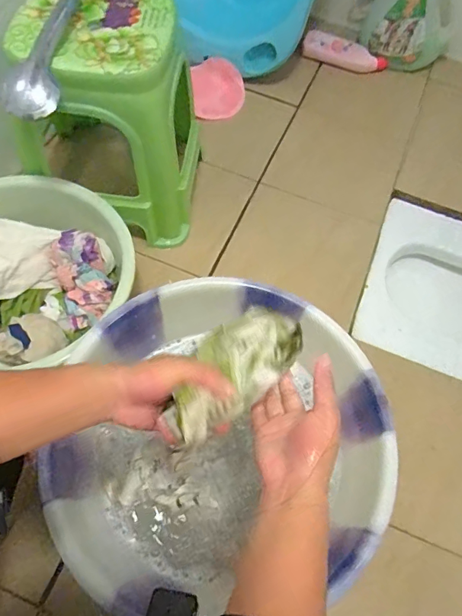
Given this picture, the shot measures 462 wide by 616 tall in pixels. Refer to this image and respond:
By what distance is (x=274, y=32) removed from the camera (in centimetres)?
114.7

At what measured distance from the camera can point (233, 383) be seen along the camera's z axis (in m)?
0.334

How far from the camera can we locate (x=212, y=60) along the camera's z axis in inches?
42.40

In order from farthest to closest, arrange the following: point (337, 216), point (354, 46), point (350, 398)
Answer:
point (354, 46) → point (337, 216) → point (350, 398)

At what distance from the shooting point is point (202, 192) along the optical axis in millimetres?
956

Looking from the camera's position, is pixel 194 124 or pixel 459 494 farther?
pixel 194 124

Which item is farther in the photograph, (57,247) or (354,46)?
(354,46)

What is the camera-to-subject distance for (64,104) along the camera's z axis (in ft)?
2.138

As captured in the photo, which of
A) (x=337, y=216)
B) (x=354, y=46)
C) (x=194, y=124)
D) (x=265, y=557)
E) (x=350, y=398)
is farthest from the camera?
(x=354, y=46)

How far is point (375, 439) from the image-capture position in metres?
0.592

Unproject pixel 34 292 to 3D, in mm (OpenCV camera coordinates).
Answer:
(-350, -28, 770)

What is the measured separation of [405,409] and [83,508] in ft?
1.839

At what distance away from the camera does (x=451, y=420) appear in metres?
0.762

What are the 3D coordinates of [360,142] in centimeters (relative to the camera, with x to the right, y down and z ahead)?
(31.8, -40.7, 106.2)

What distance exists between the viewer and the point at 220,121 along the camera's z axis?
1071mm

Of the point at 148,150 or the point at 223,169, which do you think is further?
the point at 223,169

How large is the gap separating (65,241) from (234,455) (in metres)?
0.450

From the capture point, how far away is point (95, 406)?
1.073 ft

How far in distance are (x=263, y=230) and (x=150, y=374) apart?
0.693 m

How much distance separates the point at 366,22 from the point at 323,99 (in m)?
0.305

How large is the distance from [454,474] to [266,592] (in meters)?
0.593

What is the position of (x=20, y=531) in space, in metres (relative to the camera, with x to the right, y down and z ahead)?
(-0.310, 0.329, 0.637)

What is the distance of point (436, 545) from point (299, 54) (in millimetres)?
1189
